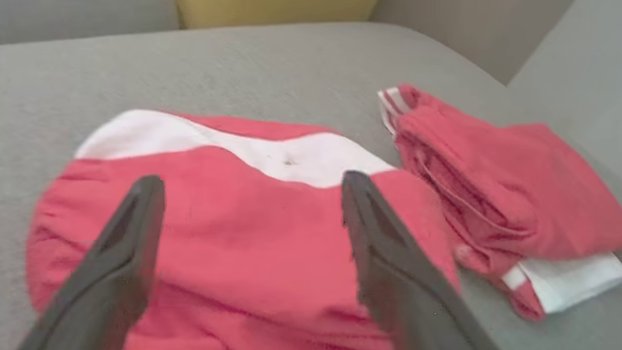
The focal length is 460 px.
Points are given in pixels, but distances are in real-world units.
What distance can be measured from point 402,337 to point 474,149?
0.245 meters

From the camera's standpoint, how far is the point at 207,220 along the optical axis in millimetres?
170

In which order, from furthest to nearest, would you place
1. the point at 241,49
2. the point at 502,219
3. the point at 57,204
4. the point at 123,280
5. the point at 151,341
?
the point at 241,49
the point at 502,219
the point at 57,204
the point at 151,341
the point at 123,280

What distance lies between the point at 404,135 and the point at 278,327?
8.24 inches

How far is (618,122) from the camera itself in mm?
829

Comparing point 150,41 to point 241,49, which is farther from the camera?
point 241,49

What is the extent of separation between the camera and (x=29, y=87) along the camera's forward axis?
265mm

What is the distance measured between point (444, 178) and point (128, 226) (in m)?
0.252

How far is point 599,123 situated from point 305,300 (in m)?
0.866

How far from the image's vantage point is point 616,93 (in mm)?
819

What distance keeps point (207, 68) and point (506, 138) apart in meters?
0.230

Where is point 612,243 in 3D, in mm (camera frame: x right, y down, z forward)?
(213, 48, 353)

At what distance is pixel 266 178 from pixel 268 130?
5.6 cm

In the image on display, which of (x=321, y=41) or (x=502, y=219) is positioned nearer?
(x=502, y=219)

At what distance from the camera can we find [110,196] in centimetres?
17.6

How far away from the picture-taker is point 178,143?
207 mm

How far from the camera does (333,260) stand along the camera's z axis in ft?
0.561

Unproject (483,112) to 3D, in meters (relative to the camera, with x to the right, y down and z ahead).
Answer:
(0.175, -0.065, 0.490)

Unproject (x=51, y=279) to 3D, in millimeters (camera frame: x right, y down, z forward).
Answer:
(-95, 39, 159)

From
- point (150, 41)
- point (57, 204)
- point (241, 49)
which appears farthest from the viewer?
point (241, 49)

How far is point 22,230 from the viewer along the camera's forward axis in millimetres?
195

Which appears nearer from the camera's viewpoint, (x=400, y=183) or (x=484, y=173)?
(x=400, y=183)

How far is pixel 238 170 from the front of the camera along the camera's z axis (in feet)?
0.640
